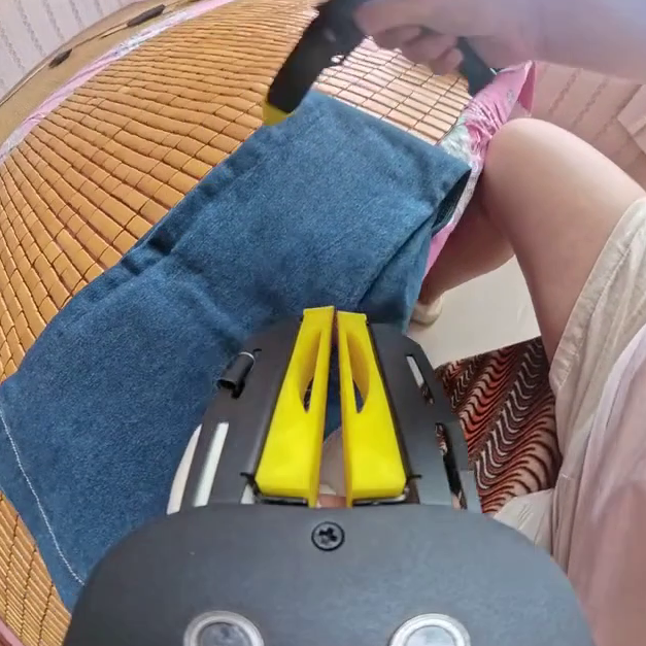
From this vantage point, how far off is the spot at x=116, y=162?
=> 13.4 inches
Let me know the depth of the spot at x=433, y=222.
=> 10.8 inches
Is the spot at x=584, y=334 out past 3.5 inches from the camera? (Y/N)
=> Y
Of the spot at x=569, y=358 and the spot at x=544, y=108, which lies nearer to the camera?
=> the spot at x=569, y=358
